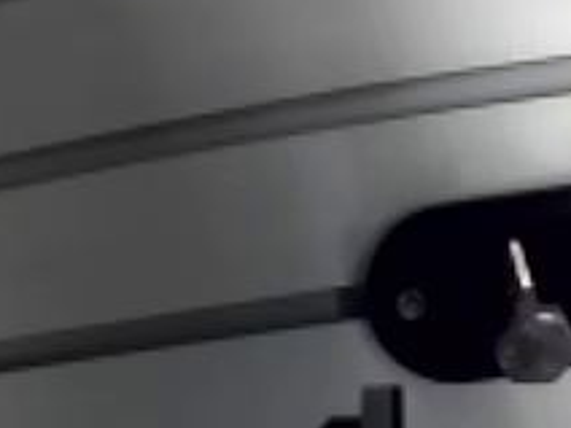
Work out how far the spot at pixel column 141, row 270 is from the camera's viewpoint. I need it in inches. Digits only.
10.7
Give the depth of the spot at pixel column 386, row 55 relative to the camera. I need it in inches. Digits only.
10.0
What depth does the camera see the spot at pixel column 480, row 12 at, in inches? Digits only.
9.9
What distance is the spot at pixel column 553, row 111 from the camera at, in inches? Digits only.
9.9
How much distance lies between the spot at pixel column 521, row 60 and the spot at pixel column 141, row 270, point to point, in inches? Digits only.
4.4
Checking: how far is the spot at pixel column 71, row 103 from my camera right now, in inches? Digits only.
10.5
